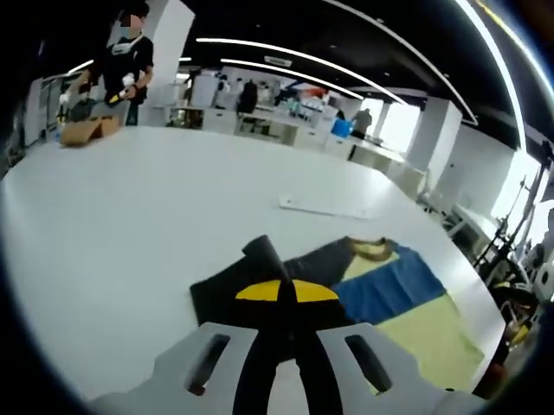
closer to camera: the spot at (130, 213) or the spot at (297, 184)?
spot at (130, 213)
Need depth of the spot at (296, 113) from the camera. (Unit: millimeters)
4716
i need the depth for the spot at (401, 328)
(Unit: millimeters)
200
